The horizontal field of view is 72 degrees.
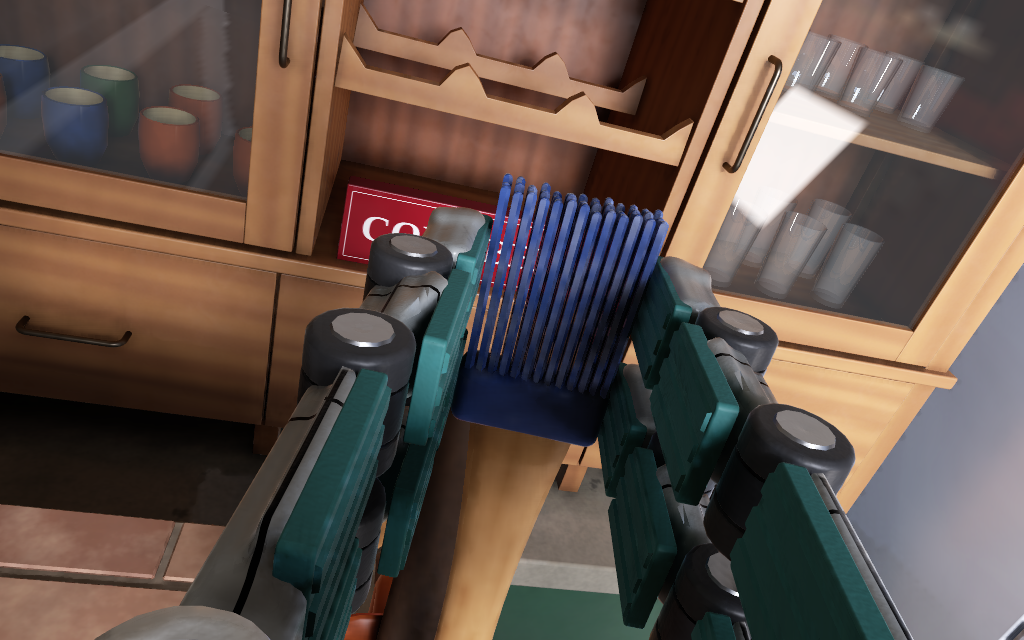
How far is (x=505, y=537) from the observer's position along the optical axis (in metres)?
0.18

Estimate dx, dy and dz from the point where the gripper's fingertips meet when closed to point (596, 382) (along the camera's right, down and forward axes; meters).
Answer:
(0.012, 0.004, 0.013)

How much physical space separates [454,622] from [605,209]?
0.12 meters

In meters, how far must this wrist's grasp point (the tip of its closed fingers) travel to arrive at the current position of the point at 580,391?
0.02

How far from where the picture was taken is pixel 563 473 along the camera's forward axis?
1191 millimetres

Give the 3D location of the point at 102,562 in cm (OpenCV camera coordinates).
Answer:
(-27.0, 16.0, 46.7)

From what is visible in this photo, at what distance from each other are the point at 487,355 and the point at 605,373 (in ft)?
0.09

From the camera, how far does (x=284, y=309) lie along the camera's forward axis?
3.031 feet

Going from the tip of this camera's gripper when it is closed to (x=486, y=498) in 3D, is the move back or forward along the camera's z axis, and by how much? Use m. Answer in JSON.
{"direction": "forward", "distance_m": 0.030}

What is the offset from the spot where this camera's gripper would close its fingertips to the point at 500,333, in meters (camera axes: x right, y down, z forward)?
(-0.010, -0.008, 0.009)

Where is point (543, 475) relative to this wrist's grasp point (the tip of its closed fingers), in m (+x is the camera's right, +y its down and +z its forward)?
(0.001, 0.028, 0.026)

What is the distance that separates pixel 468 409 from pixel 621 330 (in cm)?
4.0

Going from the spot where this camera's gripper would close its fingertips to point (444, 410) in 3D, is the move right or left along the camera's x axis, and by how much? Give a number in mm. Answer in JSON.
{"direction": "left", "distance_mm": 21}

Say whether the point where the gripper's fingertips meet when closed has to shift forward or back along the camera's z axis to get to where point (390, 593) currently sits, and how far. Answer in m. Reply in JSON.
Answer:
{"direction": "forward", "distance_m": 0.120}

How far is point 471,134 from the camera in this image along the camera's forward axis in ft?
3.93

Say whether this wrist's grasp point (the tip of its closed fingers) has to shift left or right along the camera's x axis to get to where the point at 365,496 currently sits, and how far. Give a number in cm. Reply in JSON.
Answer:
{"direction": "left", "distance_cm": 2.6}

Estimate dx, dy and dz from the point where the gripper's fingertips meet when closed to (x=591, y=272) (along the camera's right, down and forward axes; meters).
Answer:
(0.010, -0.021, 0.001)

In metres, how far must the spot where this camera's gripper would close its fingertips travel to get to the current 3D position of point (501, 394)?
0.02

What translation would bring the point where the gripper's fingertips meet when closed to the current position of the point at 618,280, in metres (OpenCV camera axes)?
(0.015, -0.019, 0.002)

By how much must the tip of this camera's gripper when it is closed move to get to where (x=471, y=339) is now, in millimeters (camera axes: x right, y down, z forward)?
(-16, -6, 10)
